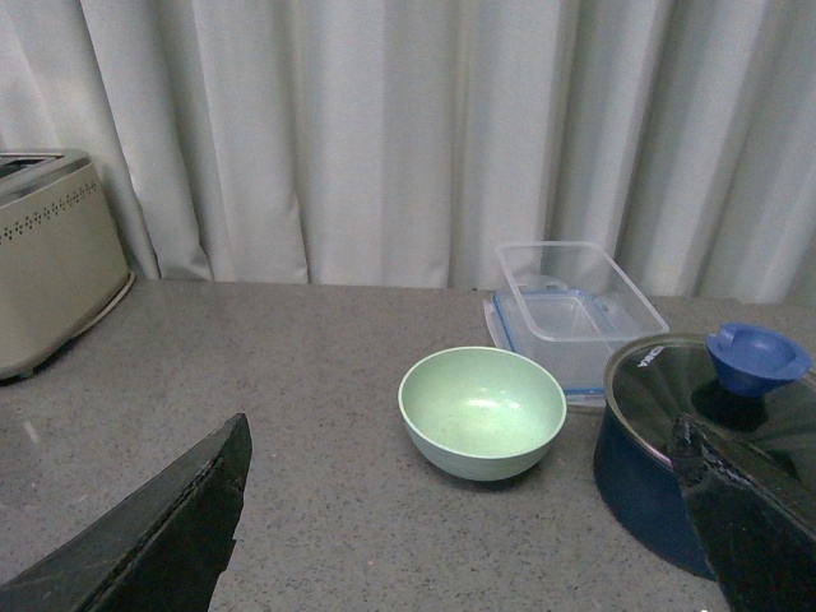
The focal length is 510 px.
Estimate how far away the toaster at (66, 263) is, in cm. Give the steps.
True span ≈ 22.9 cm
Edge pixels: (66, 151), (66, 341)
Apparent span = 341 - 151 = 190 px
Depth = focal length × true span / apparent span = 510 × 22.9 / 190 = 61.5 cm
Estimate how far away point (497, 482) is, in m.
0.41
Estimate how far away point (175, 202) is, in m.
0.65
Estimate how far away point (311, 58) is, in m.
0.56
